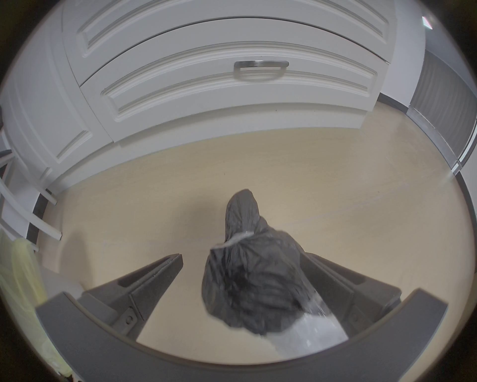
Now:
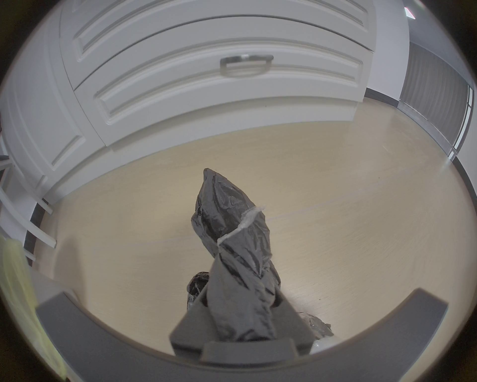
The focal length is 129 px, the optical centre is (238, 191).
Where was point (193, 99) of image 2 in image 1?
[204, 100]
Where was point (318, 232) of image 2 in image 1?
[314, 242]
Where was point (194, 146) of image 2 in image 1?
[203, 146]
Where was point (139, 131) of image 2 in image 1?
[147, 128]
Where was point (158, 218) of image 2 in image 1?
[169, 218]
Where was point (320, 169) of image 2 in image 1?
[323, 181]
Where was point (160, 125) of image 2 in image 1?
[169, 123]
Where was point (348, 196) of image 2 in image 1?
[346, 209]
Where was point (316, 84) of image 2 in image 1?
[328, 92]
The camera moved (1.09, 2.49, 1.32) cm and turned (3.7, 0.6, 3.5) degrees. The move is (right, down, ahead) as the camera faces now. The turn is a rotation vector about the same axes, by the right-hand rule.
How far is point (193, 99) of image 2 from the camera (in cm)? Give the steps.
In image 1: (204, 100)
Lens distortion: too large to triangulate
Estimated depth ≈ 23.5 cm
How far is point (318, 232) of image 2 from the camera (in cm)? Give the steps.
In image 1: (314, 242)
Lens distortion: too large to triangulate
Estimated depth ≈ 14.9 cm
